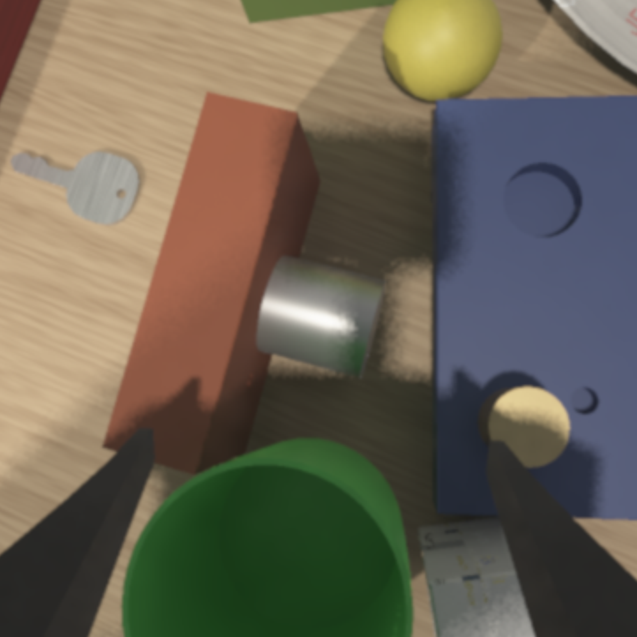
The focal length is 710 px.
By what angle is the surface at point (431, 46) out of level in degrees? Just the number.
35
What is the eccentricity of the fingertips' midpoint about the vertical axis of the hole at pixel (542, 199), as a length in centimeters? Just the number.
10.1
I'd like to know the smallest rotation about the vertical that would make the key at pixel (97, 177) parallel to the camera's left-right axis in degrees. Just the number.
19
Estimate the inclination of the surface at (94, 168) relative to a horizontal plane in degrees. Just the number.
0
